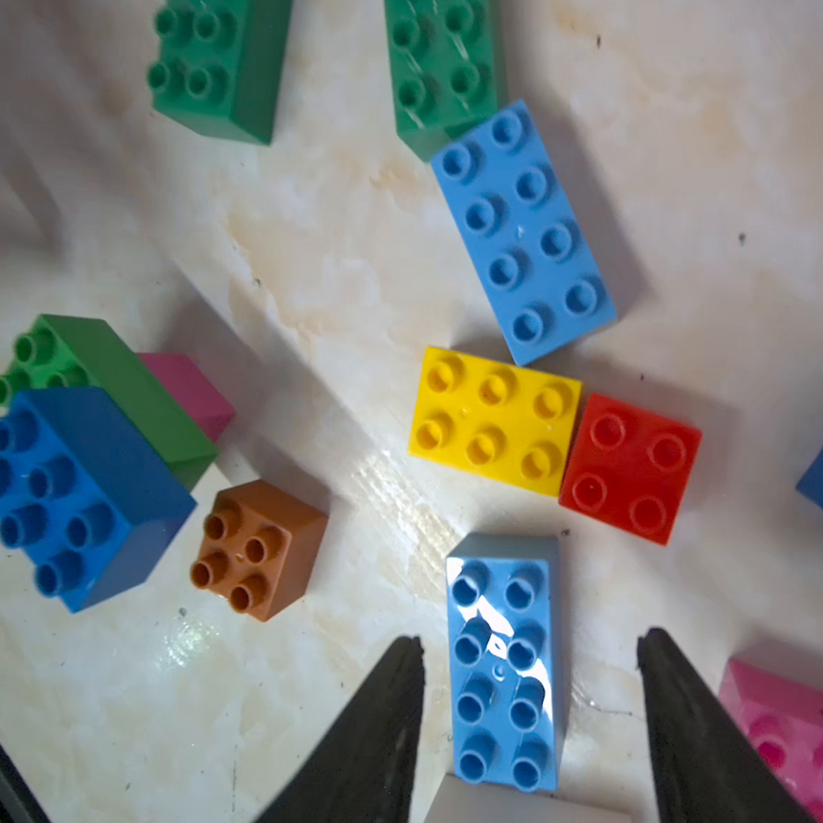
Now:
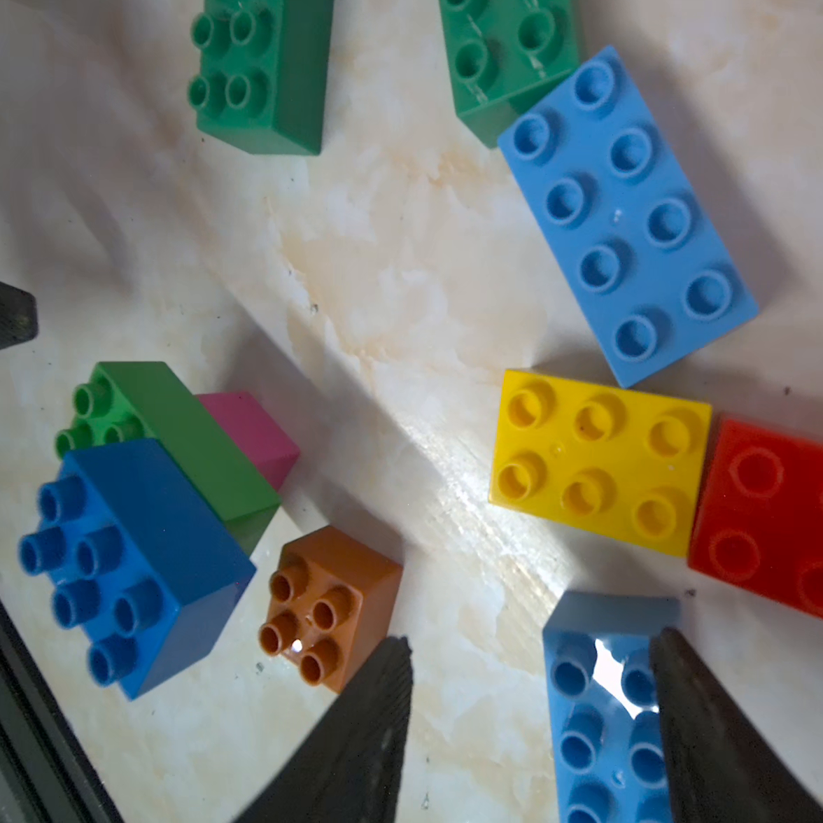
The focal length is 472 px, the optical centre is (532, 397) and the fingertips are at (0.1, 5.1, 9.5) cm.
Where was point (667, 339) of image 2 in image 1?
[551, 330]
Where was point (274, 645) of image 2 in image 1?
[205, 580]
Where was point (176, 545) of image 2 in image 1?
[125, 477]
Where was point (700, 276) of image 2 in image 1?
[576, 284]
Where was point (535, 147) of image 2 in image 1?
[460, 170]
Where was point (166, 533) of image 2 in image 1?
[115, 467]
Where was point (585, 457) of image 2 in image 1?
[485, 417]
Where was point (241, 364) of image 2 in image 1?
[178, 328]
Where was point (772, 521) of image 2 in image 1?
[616, 467]
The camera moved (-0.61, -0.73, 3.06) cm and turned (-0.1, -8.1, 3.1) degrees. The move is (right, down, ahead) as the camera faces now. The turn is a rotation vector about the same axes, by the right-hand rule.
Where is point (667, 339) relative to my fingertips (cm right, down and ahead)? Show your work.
Match in image 1: (551, 330)
Lens distortion: small
Without the rotation = (551, 330) rotated by (0.1, 8.1, -3.1) degrees = (615, 325)
Shift in x = 615 - 667 = -52 px
Pixels from centre = 615 - 532 = 83 px
Depth = (focal length * move right - pixels from centre * move ahead) / shift = (472 * (-0.61) - 83 * 3.06) / (-52) = (-287.92 - 253.98) / (-52) = -541.9 / (-52) = 10.4 cm
Right of the camera = (x - centre x) * depth / focal length = (667 - 532) * 10.4 / 472 = 3.0 cm
Down from the camera = (y - centre y) * depth / focal length = (339 - 397) * 10.4 / 472 = -1.3 cm
Offset = (right, down, depth) - fingertips = (3.0, -1.3, 10.4) - (0.1, 5.1, 9.5) = (2.9, -6.4, 0.9) cm
Would the fingertips close on that exact spot? no
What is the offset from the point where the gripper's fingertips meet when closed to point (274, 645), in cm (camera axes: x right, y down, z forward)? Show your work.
Match in image 1: (205, 580)
Lens distortion: small
Without the rotation = (205, 580) rotated by (0.1, 8.1, -3.1) degrees = (305, 579)
Shift in y = 579 - 645 = -66 px
Pixels from centre = 579 - 397 = 182 px
Depth = (focal length * move down - pixels from centre * move ahead) / shift = (472 * (-0.73) - 182 * 3.06) / (-66) = (-344.56 - 556.92) / (-66) = -901.48 / (-66) = 13.7 cm
Right of the camera: about -7.5 cm
Down from the camera: about 6.7 cm
Offset = (right, down, depth) - fingertips = (-7.5, 6.7, 13.7) - (0.1, 5.1, 9.5) = (-7.6, 1.6, 4.2) cm
Would the fingertips close on that exact spot? no
